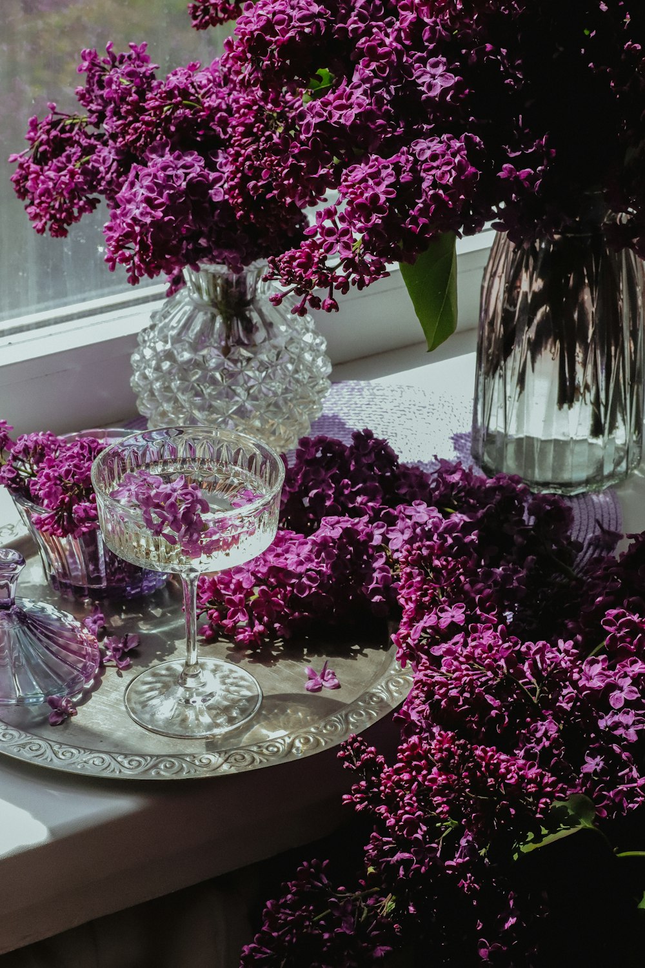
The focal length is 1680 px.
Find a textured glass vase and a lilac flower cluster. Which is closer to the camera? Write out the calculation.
Textured glass vase: at (230, 360), depth ≈ 100.7 cm
Lilac flower cluster: at (153, 168), depth ≈ 89.6 cm
Depths: 89.6 < 100.7
Closer to the camera: lilac flower cluster
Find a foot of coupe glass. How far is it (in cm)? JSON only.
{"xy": [195, 700], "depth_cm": 84.6}
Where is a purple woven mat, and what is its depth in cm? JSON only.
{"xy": [433, 439], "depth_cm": 110.6}
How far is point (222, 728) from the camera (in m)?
0.827
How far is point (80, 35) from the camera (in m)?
1.059
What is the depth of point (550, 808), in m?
0.683
